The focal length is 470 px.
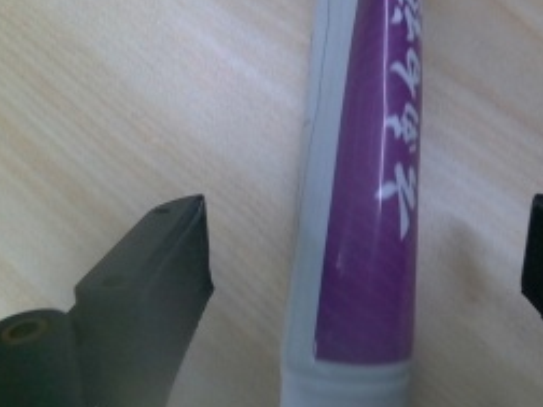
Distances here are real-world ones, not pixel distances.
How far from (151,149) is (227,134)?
0.021 m

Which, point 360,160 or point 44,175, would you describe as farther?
point 44,175

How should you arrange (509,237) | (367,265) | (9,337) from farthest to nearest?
(509,237) > (367,265) > (9,337)

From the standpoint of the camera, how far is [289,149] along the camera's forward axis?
130 mm

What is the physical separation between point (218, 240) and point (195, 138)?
29mm

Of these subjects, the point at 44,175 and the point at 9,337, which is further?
the point at 44,175

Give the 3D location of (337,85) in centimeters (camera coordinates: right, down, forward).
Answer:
(1.5, -2.6, 10.3)

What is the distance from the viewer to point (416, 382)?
0.119 meters

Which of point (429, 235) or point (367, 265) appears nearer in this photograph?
point (367, 265)

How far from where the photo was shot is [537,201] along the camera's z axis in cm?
8.4

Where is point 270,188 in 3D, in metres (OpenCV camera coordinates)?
(0.000, -0.004, 0.129)

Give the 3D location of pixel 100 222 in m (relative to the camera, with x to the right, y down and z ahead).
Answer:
(-0.046, 0.005, 0.133)

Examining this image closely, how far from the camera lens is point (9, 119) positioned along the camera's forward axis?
0.139m

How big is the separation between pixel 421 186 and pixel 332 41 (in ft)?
0.152

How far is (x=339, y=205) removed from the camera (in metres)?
0.096

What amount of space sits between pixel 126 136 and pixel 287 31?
5.4 centimetres

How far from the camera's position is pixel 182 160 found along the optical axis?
0.435ft

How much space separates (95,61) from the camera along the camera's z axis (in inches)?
5.47

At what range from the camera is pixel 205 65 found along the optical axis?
13.5cm

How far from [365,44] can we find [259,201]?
51mm

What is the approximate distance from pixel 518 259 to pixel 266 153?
7.4 cm

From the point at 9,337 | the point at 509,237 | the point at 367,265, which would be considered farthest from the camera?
the point at 509,237

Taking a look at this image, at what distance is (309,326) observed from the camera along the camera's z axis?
0.312ft
